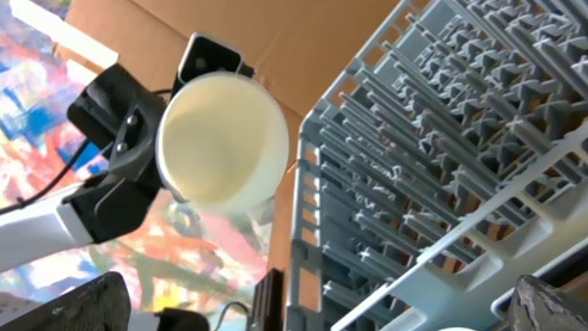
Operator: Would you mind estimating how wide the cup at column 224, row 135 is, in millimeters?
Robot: The cup at column 224, row 135: about 83mm.
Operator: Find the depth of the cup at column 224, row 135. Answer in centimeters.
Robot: It's roughly 25.2cm from the lens.
